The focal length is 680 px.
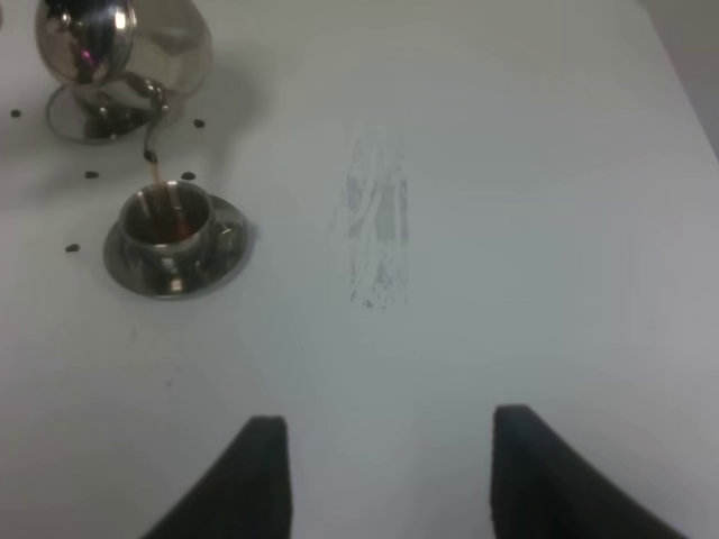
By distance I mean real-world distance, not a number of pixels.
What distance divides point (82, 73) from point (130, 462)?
0.785 ft

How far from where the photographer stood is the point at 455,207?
496mm

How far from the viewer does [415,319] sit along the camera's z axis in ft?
1.415

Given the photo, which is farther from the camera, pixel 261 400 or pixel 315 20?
pixel 315 20

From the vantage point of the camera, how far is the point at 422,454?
14.73 inches

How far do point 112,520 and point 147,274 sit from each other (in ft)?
0.487

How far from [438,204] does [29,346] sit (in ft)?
0.925

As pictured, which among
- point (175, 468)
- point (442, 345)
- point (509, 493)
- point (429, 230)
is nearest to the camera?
point (509, 493)

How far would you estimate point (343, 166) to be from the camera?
20.46 inches

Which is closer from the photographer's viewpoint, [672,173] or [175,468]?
[175,468]

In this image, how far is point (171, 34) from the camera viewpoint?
0.438m

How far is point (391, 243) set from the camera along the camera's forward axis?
47.1 cm

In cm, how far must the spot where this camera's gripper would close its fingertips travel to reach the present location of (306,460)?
26.1

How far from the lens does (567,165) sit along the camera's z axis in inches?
20.76

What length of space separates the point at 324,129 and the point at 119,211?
0.562ft

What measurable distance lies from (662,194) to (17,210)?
0.459 m

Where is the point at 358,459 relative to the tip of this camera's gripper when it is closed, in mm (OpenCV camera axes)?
(-4, 72, 250)

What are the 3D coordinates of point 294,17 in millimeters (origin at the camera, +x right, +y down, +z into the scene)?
(-63, -237, 645)

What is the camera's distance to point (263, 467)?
9.7cm

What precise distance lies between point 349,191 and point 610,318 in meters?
0.200

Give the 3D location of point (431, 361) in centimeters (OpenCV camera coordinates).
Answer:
(4.2, 5.5, 41.2)

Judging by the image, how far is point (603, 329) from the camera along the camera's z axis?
0.433 metres

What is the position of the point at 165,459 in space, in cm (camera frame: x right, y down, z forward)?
(-10.4, 10.0, 36.4)

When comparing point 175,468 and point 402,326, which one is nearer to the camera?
point 175,468

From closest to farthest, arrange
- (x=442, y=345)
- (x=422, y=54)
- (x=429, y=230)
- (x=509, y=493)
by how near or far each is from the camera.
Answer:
(x=509, y=493) → (x=442, y=345) → (x=429, y=230) → (x=422, y=54)

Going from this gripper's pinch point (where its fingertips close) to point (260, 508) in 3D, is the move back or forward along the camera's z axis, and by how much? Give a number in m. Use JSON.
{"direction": "back", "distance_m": 0.027}

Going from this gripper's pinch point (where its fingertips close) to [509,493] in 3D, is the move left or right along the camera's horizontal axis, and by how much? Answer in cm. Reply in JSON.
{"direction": "right", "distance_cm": 2.0}
